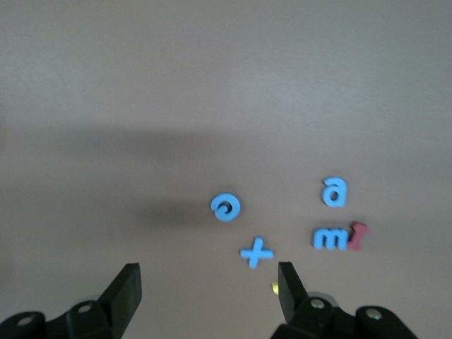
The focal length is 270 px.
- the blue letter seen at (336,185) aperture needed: 25 mm
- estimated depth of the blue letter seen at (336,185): 302 mm
